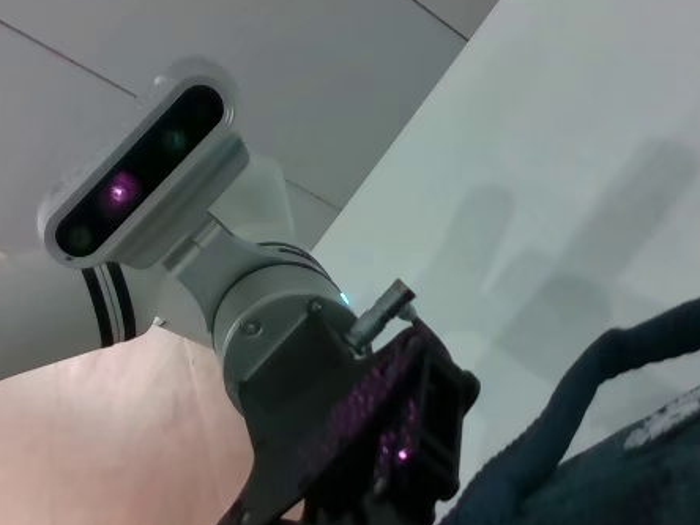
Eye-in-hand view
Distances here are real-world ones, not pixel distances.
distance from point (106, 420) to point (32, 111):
5.7 feet
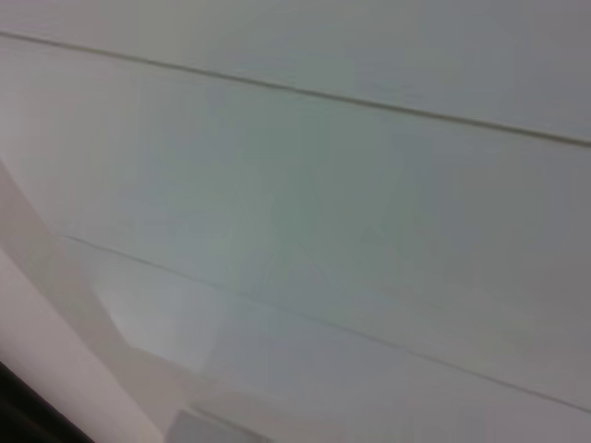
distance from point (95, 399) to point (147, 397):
1.7 feet
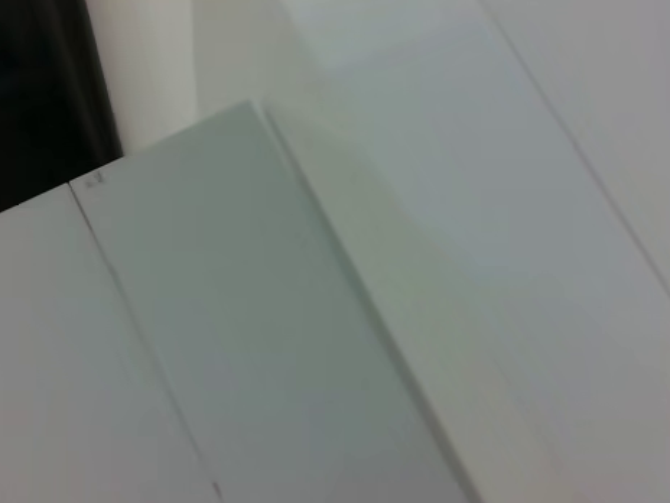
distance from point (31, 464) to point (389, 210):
2.5 feet
